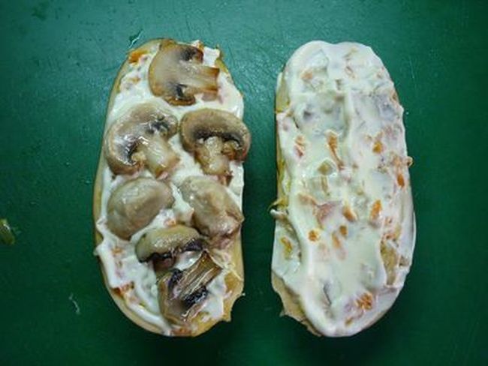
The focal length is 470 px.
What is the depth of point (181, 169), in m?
0.26
